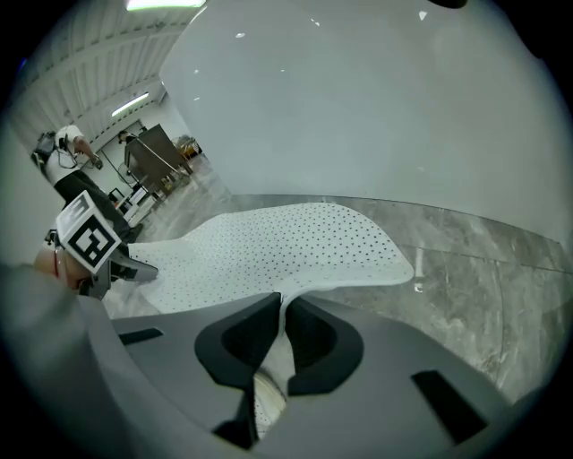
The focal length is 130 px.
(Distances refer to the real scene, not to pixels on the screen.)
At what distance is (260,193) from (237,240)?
0.239m

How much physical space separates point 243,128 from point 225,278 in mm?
353

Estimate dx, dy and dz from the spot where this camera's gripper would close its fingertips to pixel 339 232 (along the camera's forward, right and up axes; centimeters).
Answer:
(11.1, 9.6, 4.2)

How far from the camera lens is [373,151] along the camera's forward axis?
0.222 meters

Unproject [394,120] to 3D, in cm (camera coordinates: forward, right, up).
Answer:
(16.0, 18.5, 18.2)

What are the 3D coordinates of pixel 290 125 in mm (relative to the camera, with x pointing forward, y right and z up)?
(250, 9, 216)

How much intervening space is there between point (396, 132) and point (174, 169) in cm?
195.8

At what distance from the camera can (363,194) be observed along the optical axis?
306 mm

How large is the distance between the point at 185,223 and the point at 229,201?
0.915ft

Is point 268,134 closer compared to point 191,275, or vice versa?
point 191,275

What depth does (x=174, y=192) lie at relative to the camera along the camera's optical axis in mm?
1257

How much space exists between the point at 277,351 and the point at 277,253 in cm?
17.0

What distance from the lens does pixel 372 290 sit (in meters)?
0.182

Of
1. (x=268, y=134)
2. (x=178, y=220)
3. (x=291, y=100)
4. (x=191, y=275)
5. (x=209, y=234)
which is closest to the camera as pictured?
(x=291, y=100)

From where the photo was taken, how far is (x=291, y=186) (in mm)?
392

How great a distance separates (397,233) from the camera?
0.772 feet

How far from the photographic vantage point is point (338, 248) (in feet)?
0.654

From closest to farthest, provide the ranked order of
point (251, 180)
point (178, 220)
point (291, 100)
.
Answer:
point (291, 100)
point (251, 180)
point (178, 220)

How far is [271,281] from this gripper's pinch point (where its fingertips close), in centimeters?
9.5

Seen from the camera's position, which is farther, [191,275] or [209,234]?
[209,234]

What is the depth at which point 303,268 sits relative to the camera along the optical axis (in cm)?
19.6

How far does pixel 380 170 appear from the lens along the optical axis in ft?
0.796

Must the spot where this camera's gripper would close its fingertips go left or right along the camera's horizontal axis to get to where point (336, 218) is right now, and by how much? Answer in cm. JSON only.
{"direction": "right", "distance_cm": 9.9}

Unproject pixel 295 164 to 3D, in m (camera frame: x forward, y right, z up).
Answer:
(0.327, 0.024, 0.157)

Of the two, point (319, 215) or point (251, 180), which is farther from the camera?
point (251, 180)

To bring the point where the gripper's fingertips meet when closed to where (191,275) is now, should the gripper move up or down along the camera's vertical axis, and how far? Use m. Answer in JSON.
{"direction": "down", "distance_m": 0.055}

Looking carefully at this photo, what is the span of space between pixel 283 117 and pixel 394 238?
33.9 centimetres
